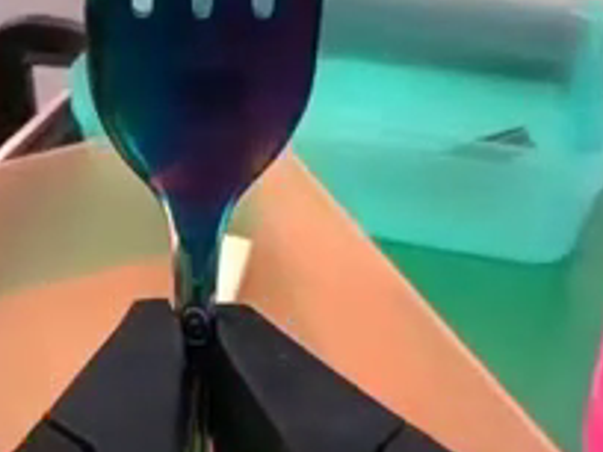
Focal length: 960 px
From the camera's point of view, is the iridescent blue-teal fork seen at x=208, y=98 or the surface at x=338, y=435 farther away?
iridescent blue-teal fork seen at x=208, y=98
From where the camera is, is the surface at x=444, y=379 the more distant one compared to the surface at x=527, y=181?
no
Estimate depth: the surface at x=450, y=426. Report lengths in mm. Digits only.
359
Estimate depth: the surface at x=382, y=25. Report lengths in mm. Digits only.
594
